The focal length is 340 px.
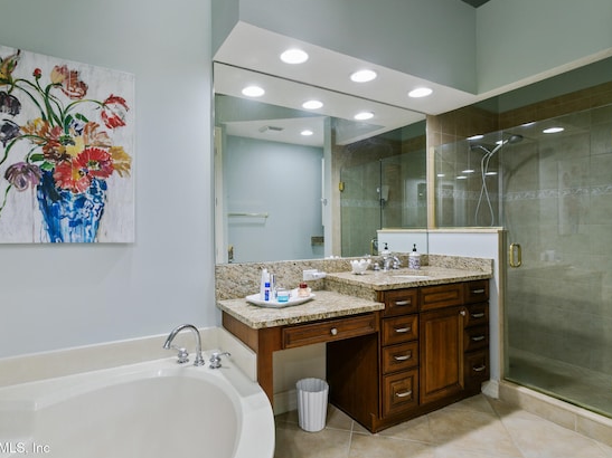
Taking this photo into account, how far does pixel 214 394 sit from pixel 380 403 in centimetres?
105

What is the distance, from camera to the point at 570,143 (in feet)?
8.44

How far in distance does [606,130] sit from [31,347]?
11.8 feet

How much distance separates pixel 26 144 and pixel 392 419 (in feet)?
8.28

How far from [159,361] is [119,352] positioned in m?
0.21

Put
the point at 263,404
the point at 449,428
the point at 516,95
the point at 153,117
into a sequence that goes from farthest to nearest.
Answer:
the point at 516,95, the point at 449,428, the point at 153,117, the point at 263,404

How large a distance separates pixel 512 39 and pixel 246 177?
86.9 inches

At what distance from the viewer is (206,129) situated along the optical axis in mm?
2021

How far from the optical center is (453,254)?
2.96 meters

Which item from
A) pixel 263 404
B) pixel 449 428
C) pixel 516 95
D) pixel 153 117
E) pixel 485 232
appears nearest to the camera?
pixel 263 404

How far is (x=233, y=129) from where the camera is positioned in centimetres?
218

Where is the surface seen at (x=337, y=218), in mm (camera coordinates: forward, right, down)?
(2644, 237, -83)

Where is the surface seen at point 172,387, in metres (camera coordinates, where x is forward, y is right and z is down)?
(1.65, -0.67, 0.80)

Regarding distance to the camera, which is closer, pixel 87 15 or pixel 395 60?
pixel 87 15

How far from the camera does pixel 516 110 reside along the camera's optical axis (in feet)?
11.6

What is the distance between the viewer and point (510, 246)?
2707 mm

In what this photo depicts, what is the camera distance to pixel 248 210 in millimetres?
2234

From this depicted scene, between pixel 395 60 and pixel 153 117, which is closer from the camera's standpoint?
pixel 153 117

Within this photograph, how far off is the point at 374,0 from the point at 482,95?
1.21m

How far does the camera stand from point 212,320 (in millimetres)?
2021

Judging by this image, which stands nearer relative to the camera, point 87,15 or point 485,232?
point 87,15

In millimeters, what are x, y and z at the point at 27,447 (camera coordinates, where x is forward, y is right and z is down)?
(1314, -1151, 903)

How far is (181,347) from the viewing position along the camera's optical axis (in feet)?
6.15
